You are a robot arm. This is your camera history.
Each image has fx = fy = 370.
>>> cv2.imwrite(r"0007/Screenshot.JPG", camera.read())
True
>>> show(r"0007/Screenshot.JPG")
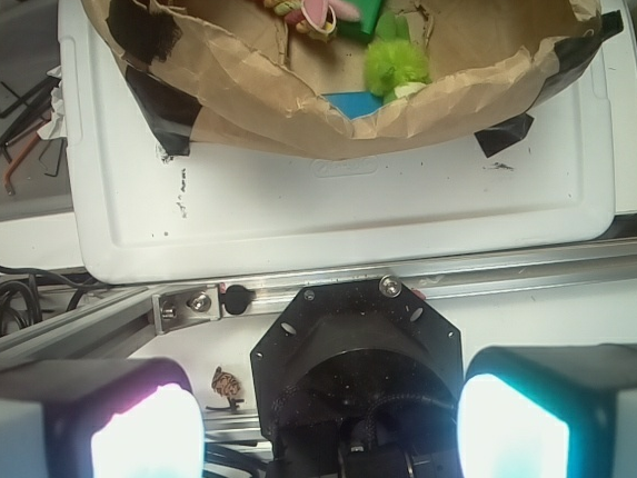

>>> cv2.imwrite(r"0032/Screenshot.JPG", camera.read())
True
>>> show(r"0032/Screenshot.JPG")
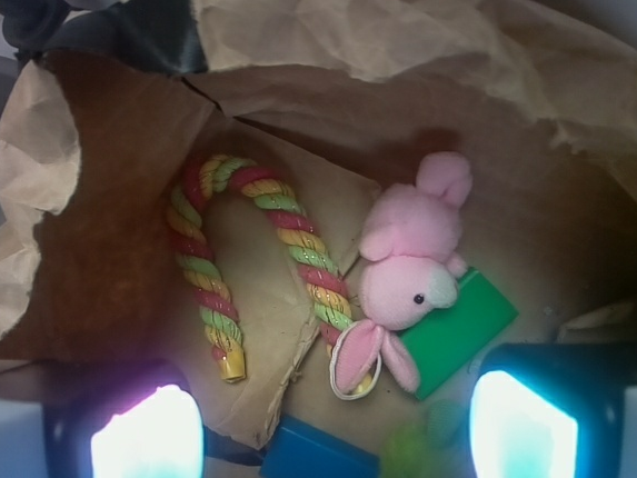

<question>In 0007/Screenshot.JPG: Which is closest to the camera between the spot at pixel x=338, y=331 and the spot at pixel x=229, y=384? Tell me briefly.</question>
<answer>The spot at pixel x=338, y=331.</answer>
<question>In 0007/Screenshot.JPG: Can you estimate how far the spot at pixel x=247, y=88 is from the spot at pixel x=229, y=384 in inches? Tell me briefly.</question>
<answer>The distance is about 9.2 inches.</answer>
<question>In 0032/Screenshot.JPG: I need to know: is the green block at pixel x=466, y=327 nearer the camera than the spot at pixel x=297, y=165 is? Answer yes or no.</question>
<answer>Yes.</answer>
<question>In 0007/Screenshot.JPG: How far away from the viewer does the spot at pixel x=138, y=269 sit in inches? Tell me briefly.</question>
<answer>Approximately 10.1 inches.</answer>
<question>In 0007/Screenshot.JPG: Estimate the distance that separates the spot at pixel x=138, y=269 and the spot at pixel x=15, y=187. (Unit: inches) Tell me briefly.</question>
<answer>Just about 7.1 inches.</answer>
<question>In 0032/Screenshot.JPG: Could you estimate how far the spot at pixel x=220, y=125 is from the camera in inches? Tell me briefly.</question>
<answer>Approximately 8.0 inches.</answer>
